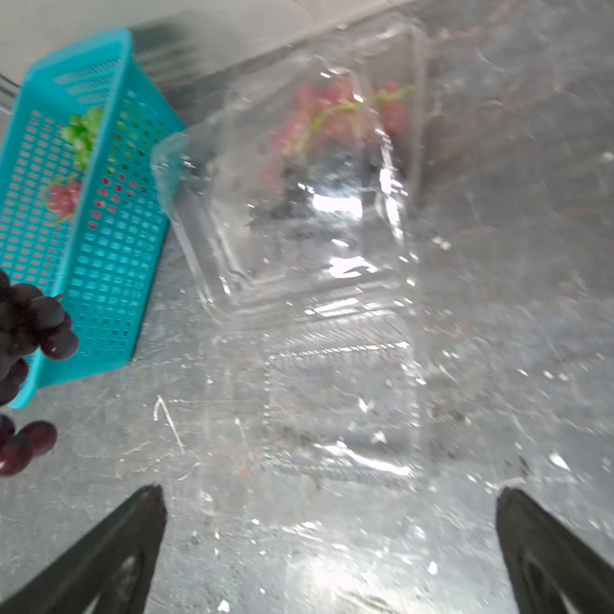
Query: Work out how far the teal basket at (89, 259) is from the camera's viewpoint.
Result: 329 millimetres
Query: My fingers vs the teal basket at (89, 259): how far apart, left to right?
Result: left: 237 millimetres
